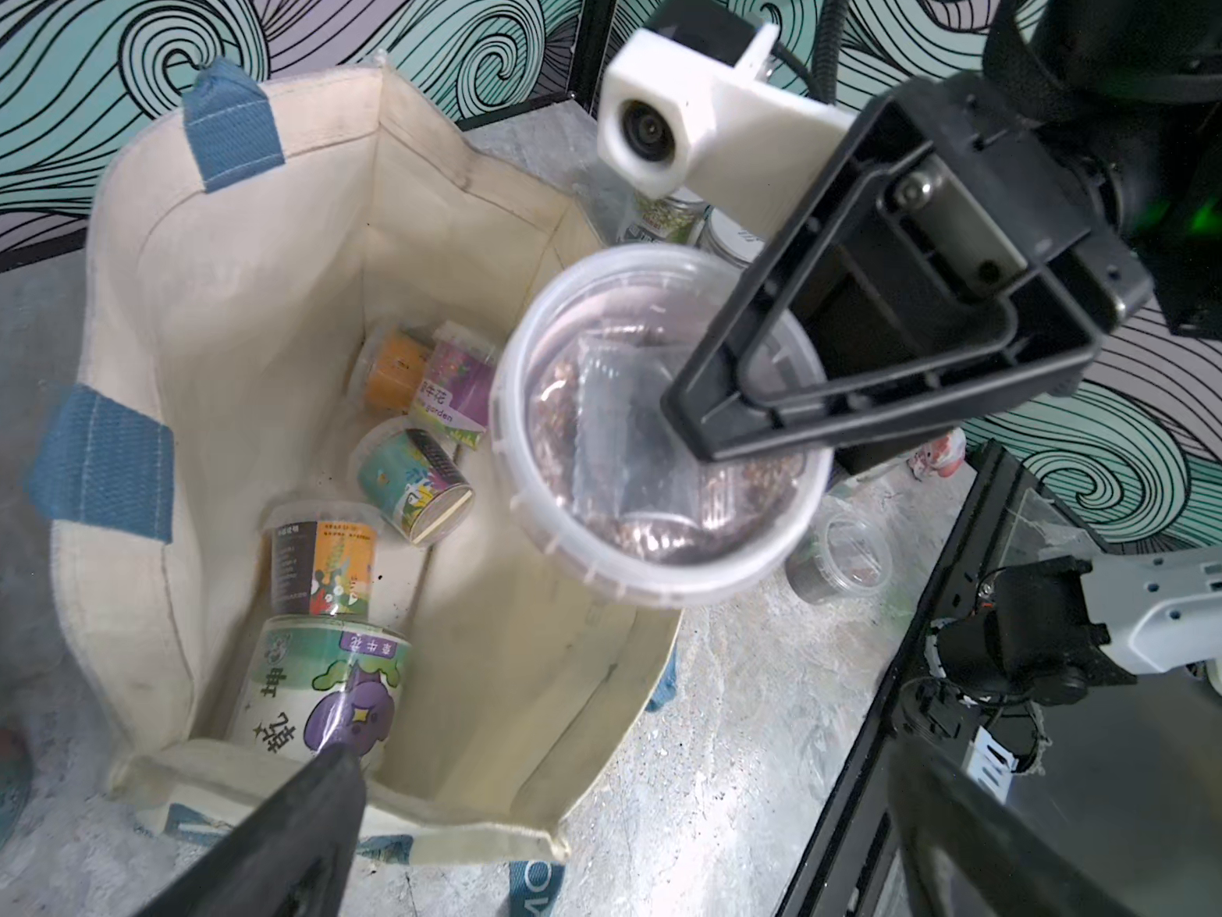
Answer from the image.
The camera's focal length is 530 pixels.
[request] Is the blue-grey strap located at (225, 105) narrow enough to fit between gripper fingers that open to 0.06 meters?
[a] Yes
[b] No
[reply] a
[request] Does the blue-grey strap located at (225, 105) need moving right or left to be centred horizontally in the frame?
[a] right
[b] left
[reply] a
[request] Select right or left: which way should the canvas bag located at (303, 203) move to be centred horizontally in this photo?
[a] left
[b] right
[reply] b
